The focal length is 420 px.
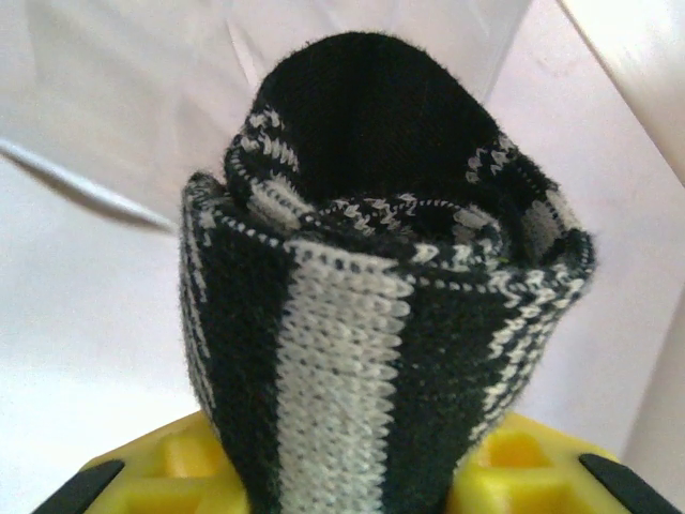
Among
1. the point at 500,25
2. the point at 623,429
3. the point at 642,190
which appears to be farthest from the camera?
the point at 623,429

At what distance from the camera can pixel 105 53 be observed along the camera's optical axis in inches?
9.67

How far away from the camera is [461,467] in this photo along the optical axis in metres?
0.06

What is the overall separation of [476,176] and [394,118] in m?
0.02

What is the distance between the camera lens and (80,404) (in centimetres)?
26.5

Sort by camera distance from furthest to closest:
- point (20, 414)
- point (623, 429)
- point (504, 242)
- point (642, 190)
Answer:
point (623, 429) → point (642, 190) → point (20, 414) → point (504, 242)

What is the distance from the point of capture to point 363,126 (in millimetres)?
73

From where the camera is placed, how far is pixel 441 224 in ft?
0.24

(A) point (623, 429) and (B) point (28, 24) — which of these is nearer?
(B) point (28, 24)

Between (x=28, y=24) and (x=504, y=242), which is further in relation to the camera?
(x=28, y=24)

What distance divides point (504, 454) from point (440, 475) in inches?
0.79

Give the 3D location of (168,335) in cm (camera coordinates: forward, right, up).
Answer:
(28.6, -11.9, -5.4)

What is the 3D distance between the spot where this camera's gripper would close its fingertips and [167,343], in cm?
23.0

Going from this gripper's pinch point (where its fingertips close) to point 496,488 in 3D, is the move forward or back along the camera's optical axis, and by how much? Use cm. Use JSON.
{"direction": "back", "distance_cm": 3.5}

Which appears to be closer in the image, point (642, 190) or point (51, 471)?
point (51, 471)

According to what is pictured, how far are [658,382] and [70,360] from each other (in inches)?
32.76

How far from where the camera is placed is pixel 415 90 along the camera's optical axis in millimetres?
69

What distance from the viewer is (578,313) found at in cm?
53.4

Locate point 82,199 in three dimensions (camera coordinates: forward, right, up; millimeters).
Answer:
(250, -156, 34)

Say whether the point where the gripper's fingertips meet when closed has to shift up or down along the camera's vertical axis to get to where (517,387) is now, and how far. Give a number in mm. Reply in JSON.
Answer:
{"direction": "up", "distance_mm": 18}

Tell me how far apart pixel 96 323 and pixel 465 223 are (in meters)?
0.27

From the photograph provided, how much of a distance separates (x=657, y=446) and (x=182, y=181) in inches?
31.63

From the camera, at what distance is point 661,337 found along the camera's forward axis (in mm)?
666

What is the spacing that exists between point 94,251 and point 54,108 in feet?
0.28

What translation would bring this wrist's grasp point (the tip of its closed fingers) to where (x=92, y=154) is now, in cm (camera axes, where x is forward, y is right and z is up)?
(15.6, -15.1, 9.6)

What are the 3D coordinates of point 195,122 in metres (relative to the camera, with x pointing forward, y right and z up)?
(0.275, -0.097, 0.088)

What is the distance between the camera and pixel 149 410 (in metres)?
0.29
